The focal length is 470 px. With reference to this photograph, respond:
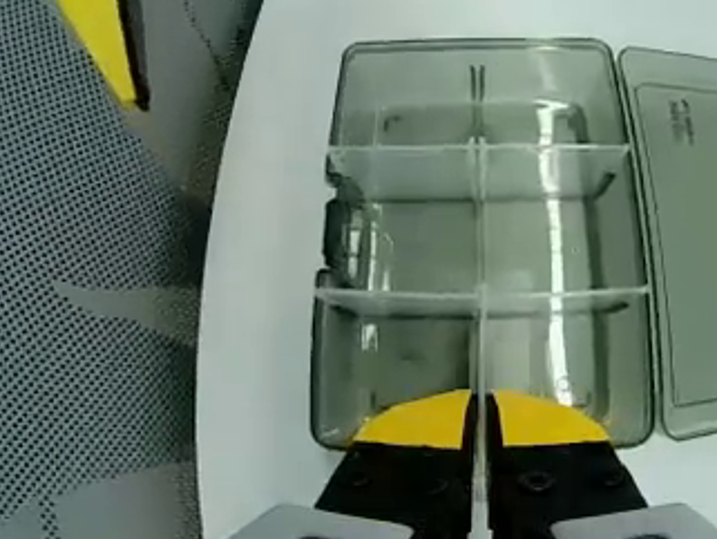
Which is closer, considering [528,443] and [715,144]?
[528,443]

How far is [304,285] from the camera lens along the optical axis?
0.220 m

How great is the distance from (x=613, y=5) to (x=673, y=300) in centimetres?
17.7

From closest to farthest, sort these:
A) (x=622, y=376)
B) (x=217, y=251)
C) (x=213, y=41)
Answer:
(x=622, y=376), (x=217, y=251), (x=213, y=41)

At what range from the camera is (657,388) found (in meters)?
0.136

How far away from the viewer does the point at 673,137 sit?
0.549ft

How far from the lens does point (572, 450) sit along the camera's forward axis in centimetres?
8.1

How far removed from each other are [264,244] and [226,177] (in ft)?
0.151

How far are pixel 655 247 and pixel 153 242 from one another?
0.244 metres

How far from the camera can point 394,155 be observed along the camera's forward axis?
0.173 metres

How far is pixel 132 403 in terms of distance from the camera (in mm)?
228

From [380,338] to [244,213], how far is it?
94 mm

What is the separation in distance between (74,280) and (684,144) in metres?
0.303

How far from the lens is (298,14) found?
26.2 centimetres

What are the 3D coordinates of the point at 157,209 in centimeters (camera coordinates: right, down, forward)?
(-11.5, -2.9, 24.9)

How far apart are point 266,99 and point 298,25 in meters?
0.054

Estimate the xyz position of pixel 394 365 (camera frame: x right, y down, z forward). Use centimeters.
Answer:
(1.4, 4.2, 20.2)

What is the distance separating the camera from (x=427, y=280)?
20.7 centimetres

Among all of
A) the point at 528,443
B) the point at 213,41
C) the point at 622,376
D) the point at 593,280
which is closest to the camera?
the point at 528,443

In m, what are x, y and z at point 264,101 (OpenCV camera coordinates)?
(-0.055, -0.091, 0.250)

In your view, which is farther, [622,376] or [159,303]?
[159,303]

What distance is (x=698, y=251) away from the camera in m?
0.164

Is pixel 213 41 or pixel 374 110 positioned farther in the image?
pixel 213 41
